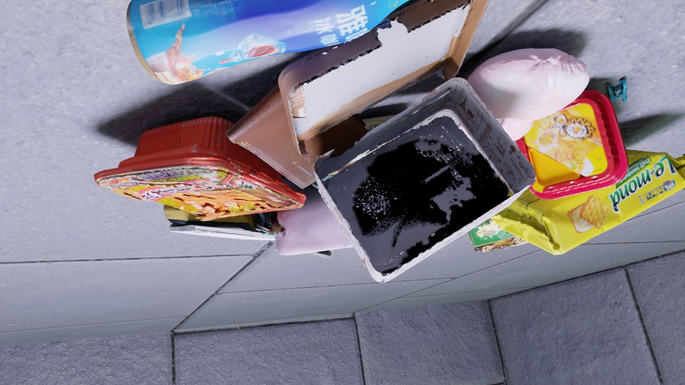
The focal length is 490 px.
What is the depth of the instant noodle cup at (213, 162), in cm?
54.3
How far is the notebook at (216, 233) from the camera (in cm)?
79.9
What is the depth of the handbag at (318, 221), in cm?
66.4
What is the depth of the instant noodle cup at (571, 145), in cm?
61.8
